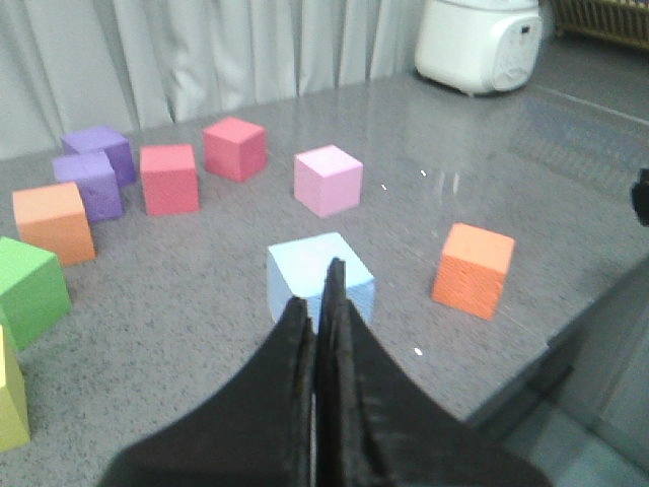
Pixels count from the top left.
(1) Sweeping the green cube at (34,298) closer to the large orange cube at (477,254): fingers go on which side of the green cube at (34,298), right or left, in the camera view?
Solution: Left
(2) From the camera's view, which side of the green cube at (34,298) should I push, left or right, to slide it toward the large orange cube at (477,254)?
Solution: Left
